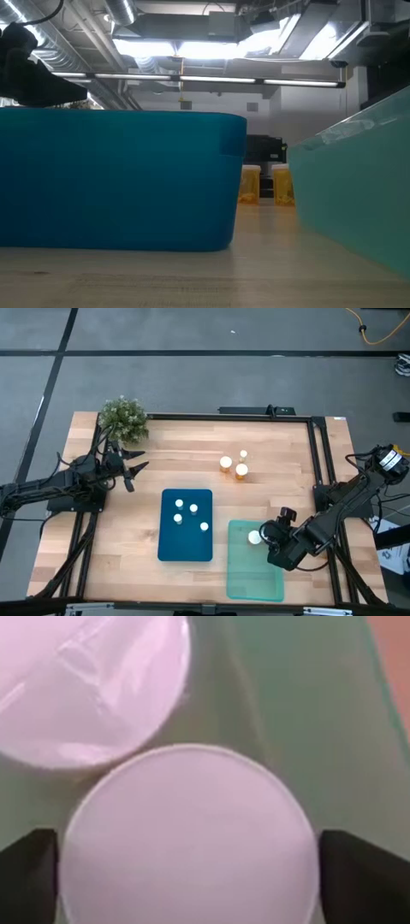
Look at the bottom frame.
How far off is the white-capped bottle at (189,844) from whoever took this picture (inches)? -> 4.0
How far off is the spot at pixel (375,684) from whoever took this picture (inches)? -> 7.6
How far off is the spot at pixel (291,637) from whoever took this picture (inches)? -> 7.5
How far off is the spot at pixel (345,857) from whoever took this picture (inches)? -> 3.8
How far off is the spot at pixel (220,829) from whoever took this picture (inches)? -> 4.0
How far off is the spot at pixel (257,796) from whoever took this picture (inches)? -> 4.1
